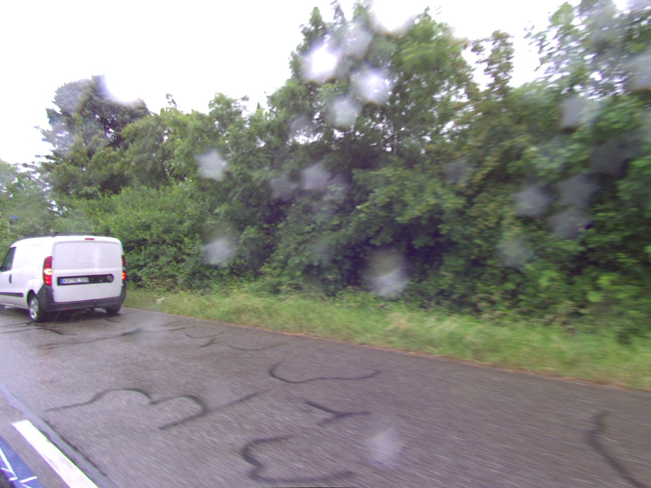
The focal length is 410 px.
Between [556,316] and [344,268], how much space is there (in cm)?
434

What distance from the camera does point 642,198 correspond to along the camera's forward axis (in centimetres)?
750

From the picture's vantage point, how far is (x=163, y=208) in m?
13.4

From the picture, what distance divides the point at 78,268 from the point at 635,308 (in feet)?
33.7

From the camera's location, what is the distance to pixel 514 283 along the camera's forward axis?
284 inches

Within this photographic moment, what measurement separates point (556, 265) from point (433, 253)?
257 cm

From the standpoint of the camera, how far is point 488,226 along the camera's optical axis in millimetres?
7311

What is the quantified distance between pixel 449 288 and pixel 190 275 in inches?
252

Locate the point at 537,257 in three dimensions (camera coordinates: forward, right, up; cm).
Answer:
(714, 368, -23)

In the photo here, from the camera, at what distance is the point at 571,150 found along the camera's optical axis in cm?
664

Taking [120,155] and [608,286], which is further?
[120,155]

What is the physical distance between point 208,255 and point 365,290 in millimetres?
4065

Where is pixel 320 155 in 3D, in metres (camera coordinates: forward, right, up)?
(9.97, -0.14, 2.12)

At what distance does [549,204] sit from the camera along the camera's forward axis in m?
7.22

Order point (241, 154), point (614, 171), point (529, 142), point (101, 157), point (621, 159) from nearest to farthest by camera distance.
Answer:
point (529, 142)
point (614, 171)
point (621, 159)
point (241, 154)
point (101, 157)

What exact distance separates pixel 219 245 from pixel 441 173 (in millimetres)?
5934

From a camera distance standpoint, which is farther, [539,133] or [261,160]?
[261,160]

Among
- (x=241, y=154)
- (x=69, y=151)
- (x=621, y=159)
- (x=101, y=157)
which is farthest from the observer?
(x=69, y=151)

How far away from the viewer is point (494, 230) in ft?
23.9

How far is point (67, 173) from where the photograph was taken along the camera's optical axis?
779 inches

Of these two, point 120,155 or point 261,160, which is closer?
point 261,160

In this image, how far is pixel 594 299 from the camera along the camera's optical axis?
23.9 feet

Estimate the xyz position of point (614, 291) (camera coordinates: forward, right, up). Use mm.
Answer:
(6352, 4443, -709)
